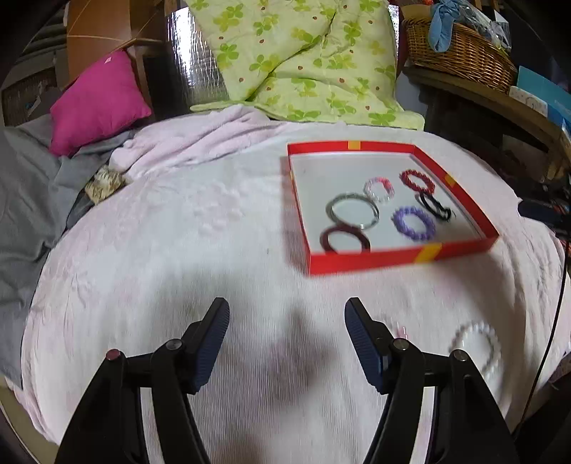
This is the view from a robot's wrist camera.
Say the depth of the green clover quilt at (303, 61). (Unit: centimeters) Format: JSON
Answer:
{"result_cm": 62.1}
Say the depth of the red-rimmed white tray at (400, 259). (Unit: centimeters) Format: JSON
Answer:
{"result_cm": 19.4}
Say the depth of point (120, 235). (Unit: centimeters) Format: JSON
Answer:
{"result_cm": 27.3}
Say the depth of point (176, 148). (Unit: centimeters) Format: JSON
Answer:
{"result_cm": 44.8}
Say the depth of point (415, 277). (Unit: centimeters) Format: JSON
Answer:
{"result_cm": 19.5}
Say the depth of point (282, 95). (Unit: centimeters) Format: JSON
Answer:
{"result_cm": 66.8}
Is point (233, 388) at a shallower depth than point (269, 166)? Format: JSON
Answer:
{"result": true}
